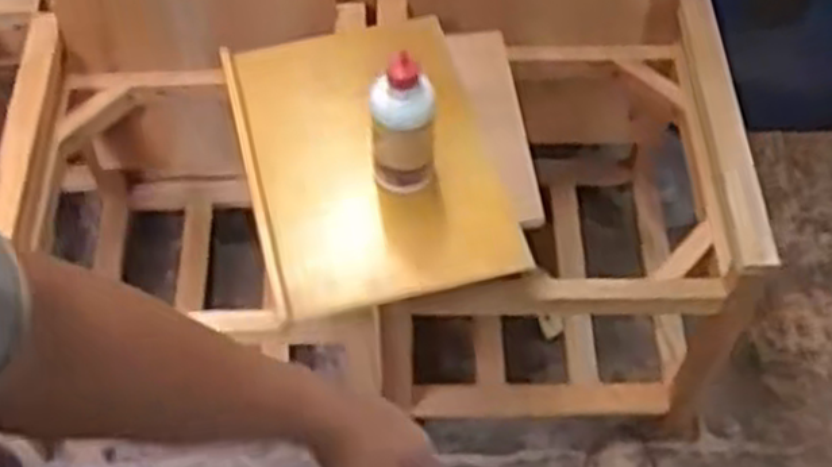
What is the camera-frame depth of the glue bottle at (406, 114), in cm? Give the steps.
Opposite edges: (402, 51), (402, 194)
True span across the line of sight ≈ 15.7 cm
Apparent span = 194 - 51 = 143 px
Focal length ≈ 1040 px
Distance = focal length × true span / apparent span = 1040 × 15.7 / 143 = 114.2 cm
